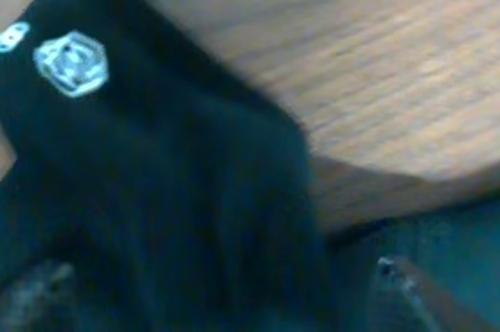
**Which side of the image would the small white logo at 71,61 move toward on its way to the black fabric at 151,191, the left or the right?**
right

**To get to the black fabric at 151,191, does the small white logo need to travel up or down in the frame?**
down

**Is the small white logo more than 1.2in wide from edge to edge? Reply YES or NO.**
NO

